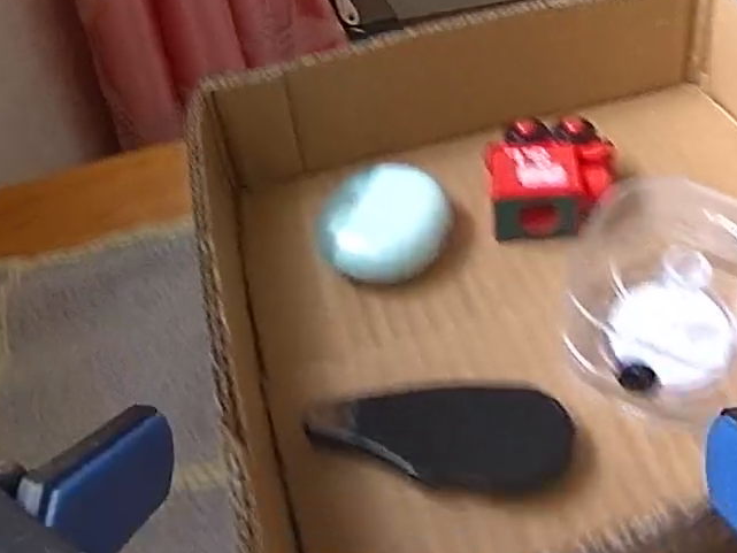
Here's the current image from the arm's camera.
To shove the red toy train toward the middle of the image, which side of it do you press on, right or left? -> right
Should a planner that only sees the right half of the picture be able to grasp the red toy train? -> yes
